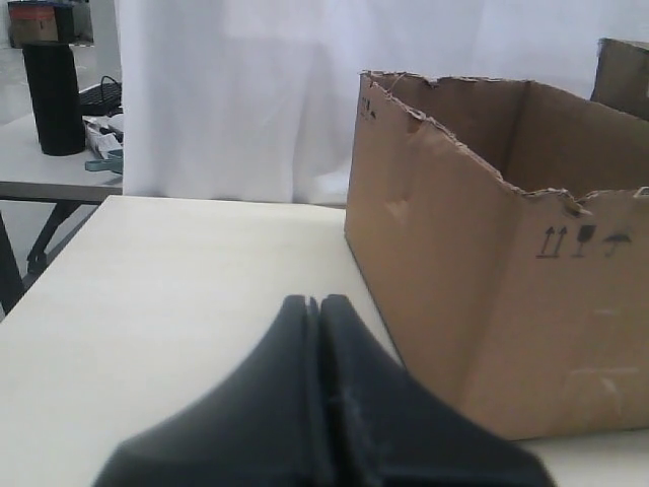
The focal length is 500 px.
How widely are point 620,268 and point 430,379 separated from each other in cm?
15.3

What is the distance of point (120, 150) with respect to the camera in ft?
2.72

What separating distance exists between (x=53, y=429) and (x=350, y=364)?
346 millimetres

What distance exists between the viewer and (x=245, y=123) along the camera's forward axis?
648 mm

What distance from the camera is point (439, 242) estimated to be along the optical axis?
13.86 inches

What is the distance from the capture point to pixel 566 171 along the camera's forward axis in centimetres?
51.1

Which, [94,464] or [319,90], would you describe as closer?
[94,464]

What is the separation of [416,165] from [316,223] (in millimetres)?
280

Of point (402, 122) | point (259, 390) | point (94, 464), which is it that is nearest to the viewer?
point (259, 390)

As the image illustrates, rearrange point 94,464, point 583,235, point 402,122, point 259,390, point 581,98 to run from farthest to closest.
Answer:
1. point 581,98
2. point 402,122
3. point 94,464
4. point 583,235
5. point 259,390

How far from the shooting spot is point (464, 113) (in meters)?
0.57

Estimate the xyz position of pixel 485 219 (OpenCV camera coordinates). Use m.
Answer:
(0.095, -0.001, 0.293)

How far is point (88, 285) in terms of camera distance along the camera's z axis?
50.4cm

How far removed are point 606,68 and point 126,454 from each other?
1.837ft

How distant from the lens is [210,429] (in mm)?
61

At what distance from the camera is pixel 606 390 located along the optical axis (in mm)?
348

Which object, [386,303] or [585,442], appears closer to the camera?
[585,442]

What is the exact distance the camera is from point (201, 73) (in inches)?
24.38

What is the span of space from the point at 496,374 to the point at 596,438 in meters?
0.11

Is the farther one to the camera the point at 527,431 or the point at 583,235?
the point at 527,431

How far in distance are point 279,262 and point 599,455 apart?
1.123ft

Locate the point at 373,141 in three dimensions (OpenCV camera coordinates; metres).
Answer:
(0.050, -0.079, 0.495)

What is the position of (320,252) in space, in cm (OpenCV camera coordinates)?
(-0.2, 3.7, 58.7)
